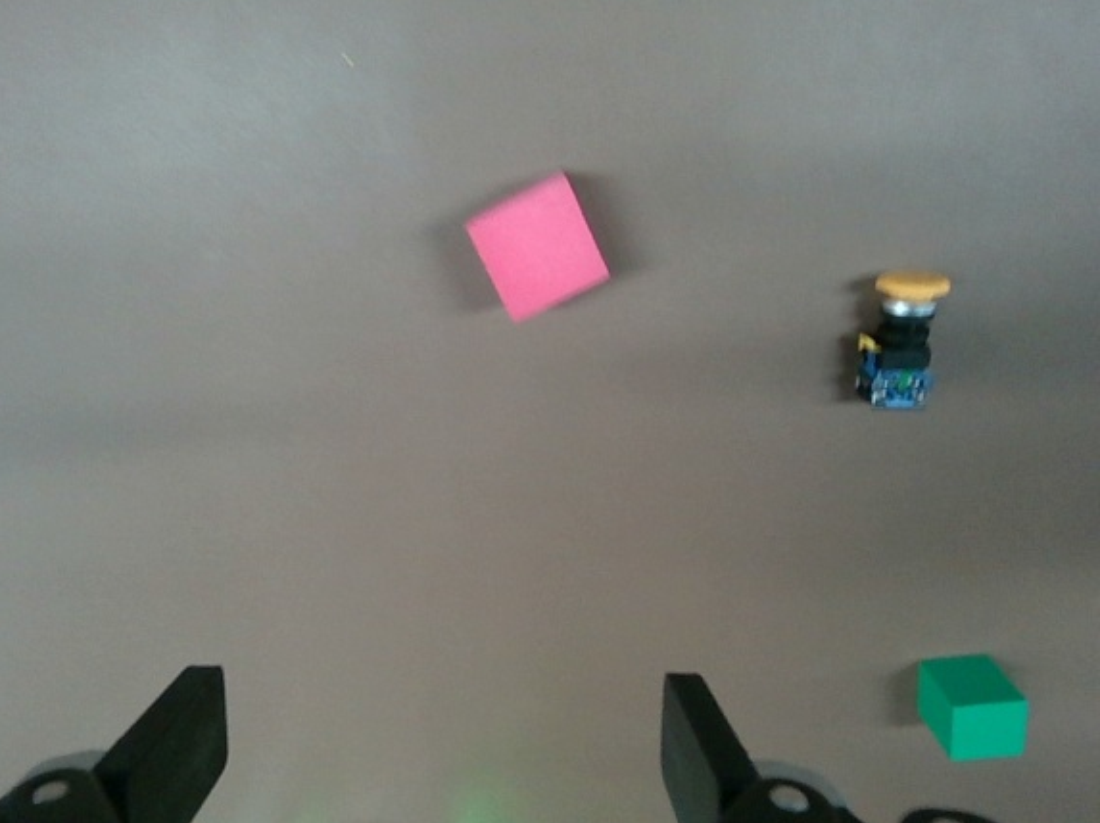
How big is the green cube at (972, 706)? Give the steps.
Physical size ≈ 6.9 cm
Edges: (969, 657), (977, 758)
Size in pixels = √((977 - 969)² + (758 - 657)²) = 101 px
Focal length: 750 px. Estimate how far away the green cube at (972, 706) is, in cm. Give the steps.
Depth = focal length · physical size / size in pixels = 750 · 6.9 / 101 = 51.2 cm
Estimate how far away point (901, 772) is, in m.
0.595
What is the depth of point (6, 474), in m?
0.541
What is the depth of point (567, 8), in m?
0.409
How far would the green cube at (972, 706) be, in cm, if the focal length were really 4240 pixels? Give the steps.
Depth = focal length · physical size / size in pixels = 4240 · 6.9 / 101 = 289.7 cm
